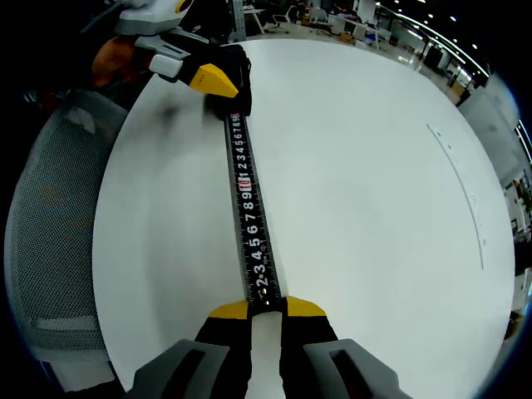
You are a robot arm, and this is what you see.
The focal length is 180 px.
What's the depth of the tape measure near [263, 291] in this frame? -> Roughly 10.7 cm.
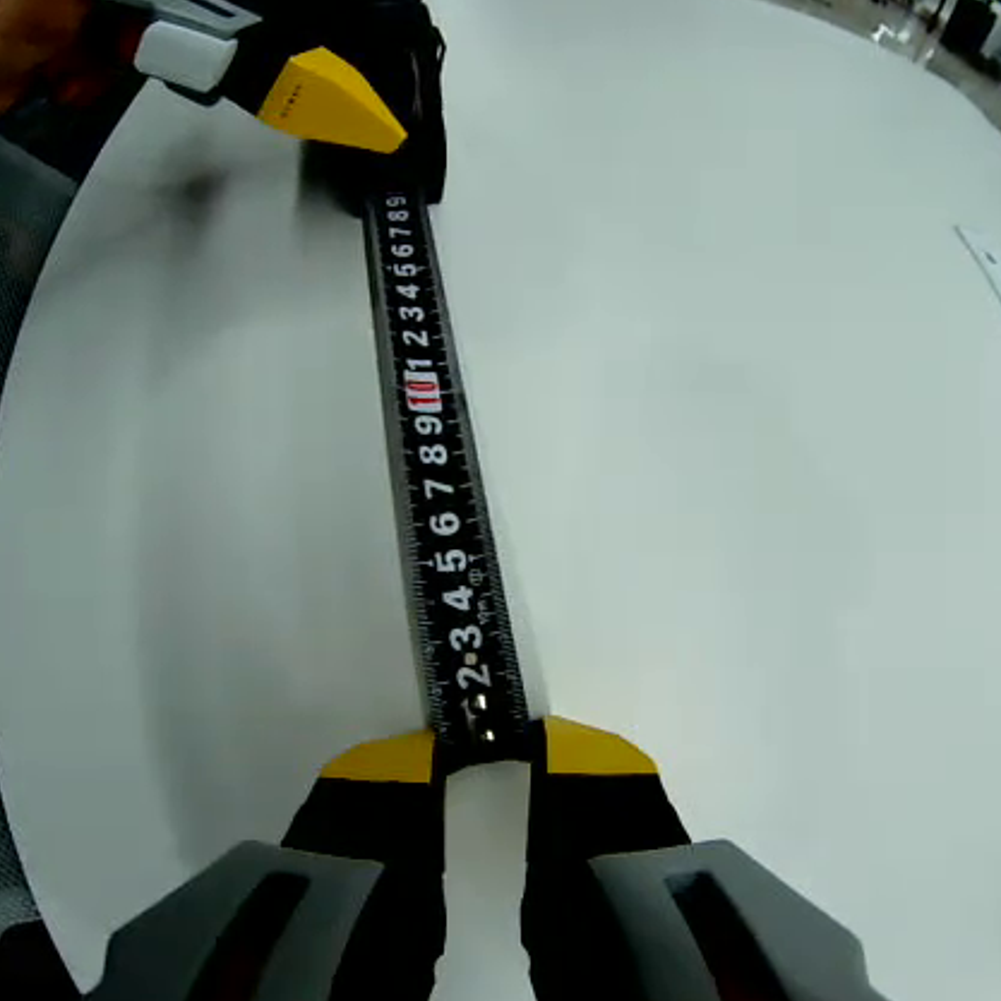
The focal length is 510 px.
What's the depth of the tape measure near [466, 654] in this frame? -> Roughly 11.1 cm.
